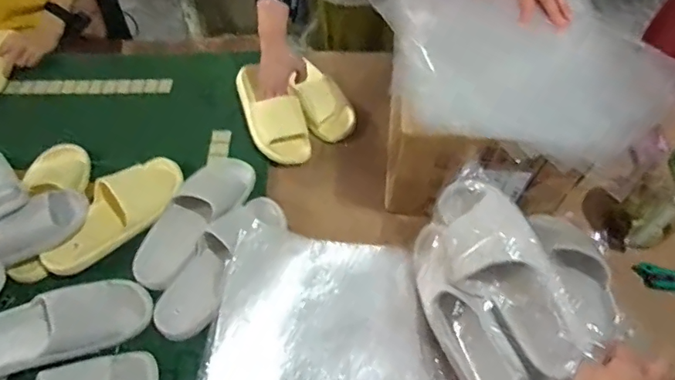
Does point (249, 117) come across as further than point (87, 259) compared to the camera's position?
Yes

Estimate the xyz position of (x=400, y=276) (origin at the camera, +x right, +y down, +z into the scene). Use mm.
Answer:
(104, 142, 775)

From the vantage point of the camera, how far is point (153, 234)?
0.779 m

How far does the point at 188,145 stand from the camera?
103.3 cm

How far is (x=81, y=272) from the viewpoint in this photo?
759 mm

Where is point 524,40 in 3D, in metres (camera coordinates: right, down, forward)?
(0.293, -0.234, 0.735)

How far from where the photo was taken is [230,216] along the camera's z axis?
2.580 ft

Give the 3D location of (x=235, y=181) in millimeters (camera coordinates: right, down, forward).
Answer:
(-181, -14, 833)

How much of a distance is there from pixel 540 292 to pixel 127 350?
1.894ft

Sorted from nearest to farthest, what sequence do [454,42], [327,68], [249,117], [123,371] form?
[123,371]
[454,42]
[249,117]
[327,68]

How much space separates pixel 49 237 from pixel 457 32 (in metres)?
0.715

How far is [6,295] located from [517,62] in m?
0.869

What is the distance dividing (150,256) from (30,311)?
178mm

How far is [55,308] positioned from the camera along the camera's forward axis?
681 millimetres

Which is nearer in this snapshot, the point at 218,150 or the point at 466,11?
the point at 466,11

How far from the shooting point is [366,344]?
2.344 feet

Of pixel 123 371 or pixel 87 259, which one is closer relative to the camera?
pixel 123 371

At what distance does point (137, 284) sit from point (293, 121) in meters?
0.398

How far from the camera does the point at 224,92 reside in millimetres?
1031

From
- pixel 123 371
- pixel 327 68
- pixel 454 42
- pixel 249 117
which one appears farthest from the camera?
pixel 327 68

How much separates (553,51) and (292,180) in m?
0.491

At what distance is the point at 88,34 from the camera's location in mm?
1147

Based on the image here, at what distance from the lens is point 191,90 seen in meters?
1.023
